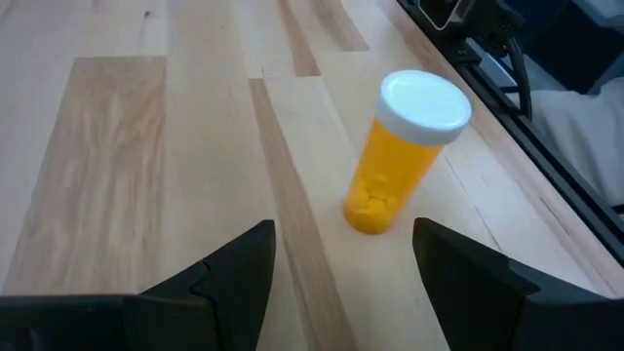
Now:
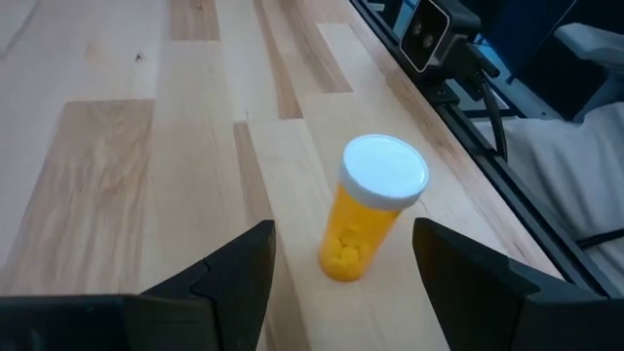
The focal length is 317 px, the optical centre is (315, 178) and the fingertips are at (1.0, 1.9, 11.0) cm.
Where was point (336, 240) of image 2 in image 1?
[362, 191]
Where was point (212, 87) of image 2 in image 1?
[225, 44]
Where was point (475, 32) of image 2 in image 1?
out of view
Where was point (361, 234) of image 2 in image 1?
[388, 184]
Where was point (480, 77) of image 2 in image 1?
[506, 31]
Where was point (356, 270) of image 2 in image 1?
[383, 220]
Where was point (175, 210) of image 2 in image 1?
[195, 162]
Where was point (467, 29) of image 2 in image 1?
out of view
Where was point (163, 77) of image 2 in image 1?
[174, 34]
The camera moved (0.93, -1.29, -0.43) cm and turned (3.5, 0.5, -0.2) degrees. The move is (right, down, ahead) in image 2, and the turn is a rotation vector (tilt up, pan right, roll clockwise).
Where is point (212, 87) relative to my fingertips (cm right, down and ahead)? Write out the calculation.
In image 1: (225, 44)
Lens distortion: small
Without the rotation = (225, 44) rotated by (-3.5, -0.5, 0.2) degrees = (225, 66)
Disparity in y = 66 − 87 = -21 px
Pixels from centre = 66 − 178 = -112 px
Depth = (focal length × move down − pixels from centre × move ahead) / disparity = (317 × (-1.29) − (-112) × (-0.43)) / (-21) = (-408.93 − 48.16) / (-21) = -457.09 / (-21) = 21.8 cm
Right of the camera = (x − centre x) × depth / focal length = (212 − 315) × 21.8 / 317 = -7.1 cm
Down from the camera = (y − centre y) × depth / focal length = (87 − 178) × 21.8 / 317 = -6.3 cm
From the fingertips = (right, down, depth) − fingertips = (-7.1, -6.3, 21.8) − (1.0, 1.9, 11.0) = (-8.1, -8.2, 10.8) cm
Is that point where the fingertips would close? no
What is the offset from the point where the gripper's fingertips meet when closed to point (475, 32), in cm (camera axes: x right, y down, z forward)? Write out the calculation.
In image 1: out of view, so can't triangulate
Depth ≈ 21.5 cm
Right of the camera ≈ 11.0 cm
Down from the camera ≈ -10.0 cm
From the fingertips = (right, down, depth) − fingertips = (11.0, -10.0, 21.5) − (1.0, 1.9, 11.0) = (10.0, -11.9, 10.5) cm
Is that point where the fingertips would close? no
